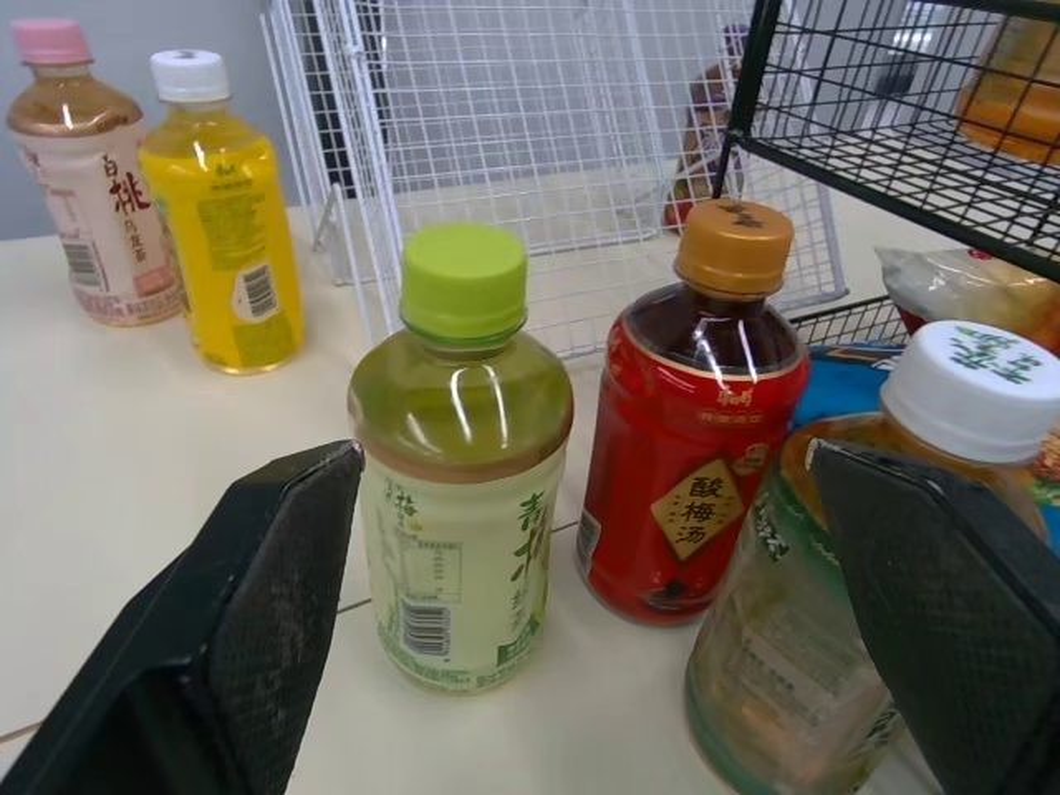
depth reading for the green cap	14.9 centimetres
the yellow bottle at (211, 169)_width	5.8 centimetres
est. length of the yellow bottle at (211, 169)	16.1 centimetres
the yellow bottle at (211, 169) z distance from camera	30.1 centimetres
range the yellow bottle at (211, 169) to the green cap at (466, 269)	21.8 centimetres
